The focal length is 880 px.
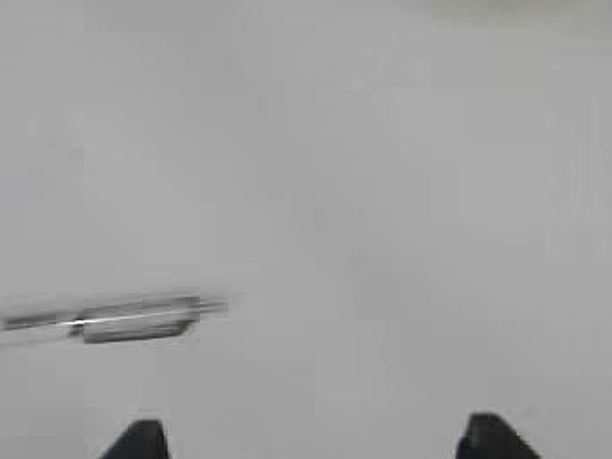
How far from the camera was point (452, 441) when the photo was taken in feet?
1.215

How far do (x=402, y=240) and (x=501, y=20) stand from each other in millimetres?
104

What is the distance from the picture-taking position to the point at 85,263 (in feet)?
1.226

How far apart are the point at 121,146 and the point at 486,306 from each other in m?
0.169

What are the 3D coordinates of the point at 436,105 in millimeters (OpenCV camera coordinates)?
(56, -53, 379)

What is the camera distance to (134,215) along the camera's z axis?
37.5 centimetres

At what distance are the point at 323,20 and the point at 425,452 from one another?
189 mm

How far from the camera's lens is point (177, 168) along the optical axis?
376mm

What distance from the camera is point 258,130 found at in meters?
0.377

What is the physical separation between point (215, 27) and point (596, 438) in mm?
237

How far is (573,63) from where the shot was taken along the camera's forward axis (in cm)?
38.1

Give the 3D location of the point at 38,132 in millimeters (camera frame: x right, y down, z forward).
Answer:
(-112, -41, 376)

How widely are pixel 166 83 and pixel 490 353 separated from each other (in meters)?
0.179

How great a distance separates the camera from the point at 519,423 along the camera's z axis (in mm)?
371

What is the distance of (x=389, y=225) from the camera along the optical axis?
0.375m

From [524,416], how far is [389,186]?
0.113m

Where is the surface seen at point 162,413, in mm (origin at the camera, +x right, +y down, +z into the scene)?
(-60, 77, 371)

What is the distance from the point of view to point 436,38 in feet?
1.251
